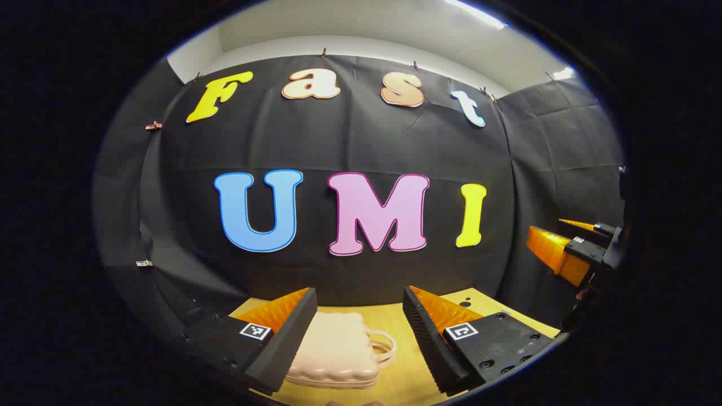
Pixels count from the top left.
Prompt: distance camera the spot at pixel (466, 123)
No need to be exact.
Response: 71 centimeters

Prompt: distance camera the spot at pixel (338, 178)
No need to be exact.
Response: 62 centimeters

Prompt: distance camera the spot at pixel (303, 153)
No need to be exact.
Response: 60 centimeters

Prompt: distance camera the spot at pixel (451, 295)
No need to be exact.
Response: 70 centimeters

